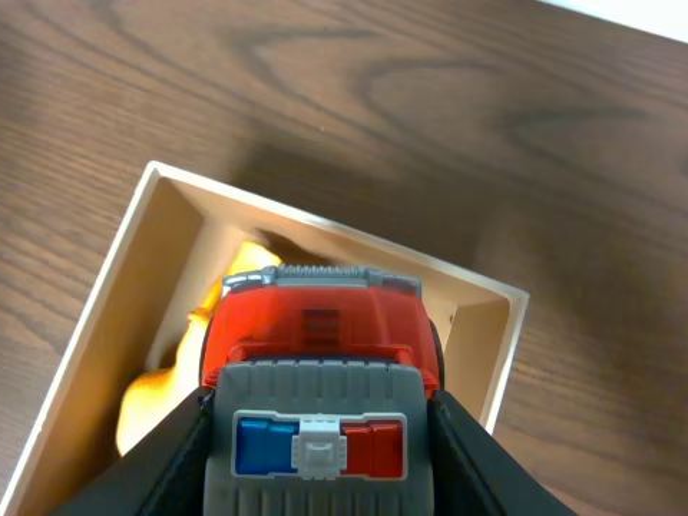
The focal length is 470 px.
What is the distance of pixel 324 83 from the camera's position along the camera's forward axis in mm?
341

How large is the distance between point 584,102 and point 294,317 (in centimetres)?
34.1

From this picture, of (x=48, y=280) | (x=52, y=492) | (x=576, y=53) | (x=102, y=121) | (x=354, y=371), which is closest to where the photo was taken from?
(x=354, y=371)

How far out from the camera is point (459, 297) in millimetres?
270

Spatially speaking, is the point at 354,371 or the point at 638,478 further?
the point at 638,478

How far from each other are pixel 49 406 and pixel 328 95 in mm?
262

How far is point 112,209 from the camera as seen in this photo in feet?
1.028

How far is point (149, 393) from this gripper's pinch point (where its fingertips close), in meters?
0.190

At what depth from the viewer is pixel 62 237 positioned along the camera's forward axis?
0.307 m

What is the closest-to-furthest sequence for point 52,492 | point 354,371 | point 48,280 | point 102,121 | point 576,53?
point 354,371 → point 52,492 → point 48,280 → point 102,121 → point 576,53

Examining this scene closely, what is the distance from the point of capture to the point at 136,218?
22.3cm

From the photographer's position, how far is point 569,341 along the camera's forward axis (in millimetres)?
317

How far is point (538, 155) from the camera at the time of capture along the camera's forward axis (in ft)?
1.108

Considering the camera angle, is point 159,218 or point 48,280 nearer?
point 159,218

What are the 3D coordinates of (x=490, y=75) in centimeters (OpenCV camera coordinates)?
(10.8, -13.5, 34.7)

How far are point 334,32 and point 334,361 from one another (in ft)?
1.065

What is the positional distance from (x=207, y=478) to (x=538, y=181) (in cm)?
32.1

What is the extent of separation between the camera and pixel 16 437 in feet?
0.929

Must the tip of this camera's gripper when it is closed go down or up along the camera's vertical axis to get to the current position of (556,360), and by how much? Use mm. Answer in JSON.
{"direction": "down", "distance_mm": 33}

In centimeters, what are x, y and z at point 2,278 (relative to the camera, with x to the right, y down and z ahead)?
(-23.0, 1.4, 29.8)

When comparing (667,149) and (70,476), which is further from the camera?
(667,149)

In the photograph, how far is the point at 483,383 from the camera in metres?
0.220

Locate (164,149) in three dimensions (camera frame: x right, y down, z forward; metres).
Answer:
(-0.129, -0.077, 0.325)

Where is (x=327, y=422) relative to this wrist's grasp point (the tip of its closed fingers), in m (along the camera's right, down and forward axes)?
(0.002, -0.007, -0.016)

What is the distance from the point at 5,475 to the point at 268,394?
0.304m

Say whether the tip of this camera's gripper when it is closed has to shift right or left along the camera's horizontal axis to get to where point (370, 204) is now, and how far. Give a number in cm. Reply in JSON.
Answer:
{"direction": "right", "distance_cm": 2.3}

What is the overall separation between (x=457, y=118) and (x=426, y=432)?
29.9 centimetres
